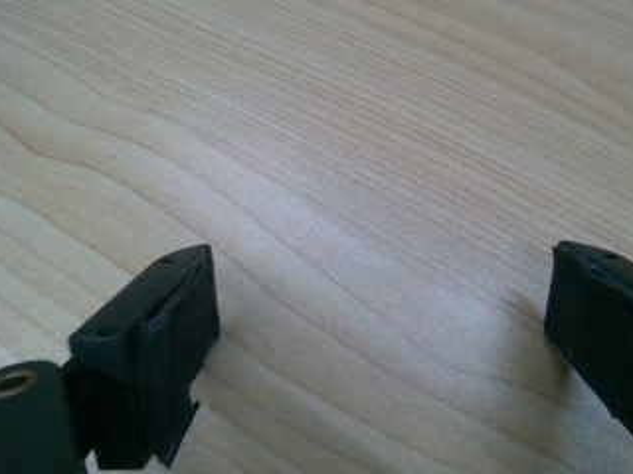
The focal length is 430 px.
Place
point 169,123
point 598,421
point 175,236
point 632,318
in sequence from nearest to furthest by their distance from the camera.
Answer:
point 632,318
point 598,421
point 175,236
point 169,123

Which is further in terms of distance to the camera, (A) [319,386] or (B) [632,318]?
(A) [319,386]

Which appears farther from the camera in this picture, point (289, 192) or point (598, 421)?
point (289, 192)

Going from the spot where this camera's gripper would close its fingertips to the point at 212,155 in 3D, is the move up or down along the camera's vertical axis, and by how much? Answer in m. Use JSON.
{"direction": "up", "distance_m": 0.031}

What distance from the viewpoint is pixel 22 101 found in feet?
0.476

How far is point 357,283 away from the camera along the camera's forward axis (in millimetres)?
108

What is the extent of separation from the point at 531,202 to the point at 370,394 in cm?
6.9

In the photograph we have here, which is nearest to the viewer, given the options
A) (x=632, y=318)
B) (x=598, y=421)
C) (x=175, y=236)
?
(x=632, y=318)

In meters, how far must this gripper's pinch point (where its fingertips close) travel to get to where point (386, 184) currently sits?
0.024

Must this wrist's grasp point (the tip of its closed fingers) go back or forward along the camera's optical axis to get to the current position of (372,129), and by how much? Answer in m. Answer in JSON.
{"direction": "forward", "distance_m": 0.021}

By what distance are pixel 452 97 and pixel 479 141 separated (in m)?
0.020

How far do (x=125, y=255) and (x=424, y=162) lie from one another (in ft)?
0.283

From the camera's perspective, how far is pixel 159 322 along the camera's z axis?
6.4 cm

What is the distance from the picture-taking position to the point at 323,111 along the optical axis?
0.449 ft

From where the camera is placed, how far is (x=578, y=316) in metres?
0.076

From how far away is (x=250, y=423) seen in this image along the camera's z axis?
9.3 cm

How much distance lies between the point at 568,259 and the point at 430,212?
4.3 cm

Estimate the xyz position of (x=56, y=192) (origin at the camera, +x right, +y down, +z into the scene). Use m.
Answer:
(-0.073, -0.013, 0.126)

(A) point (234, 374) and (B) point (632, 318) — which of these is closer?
(B) point (632, 318)

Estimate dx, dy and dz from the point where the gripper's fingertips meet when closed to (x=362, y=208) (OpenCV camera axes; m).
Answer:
(-0.004, -0.014, 0.007)

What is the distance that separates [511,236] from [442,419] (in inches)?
2.03

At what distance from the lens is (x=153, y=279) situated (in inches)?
2.93

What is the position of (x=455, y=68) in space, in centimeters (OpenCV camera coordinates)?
(4.8, -5.8, 14.4)

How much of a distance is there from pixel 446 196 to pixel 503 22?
0.085 meters

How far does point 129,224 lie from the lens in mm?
120

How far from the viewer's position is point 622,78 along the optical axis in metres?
0.139

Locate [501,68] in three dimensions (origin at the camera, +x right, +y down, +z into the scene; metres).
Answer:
(0.064, -0.058, 0.143)
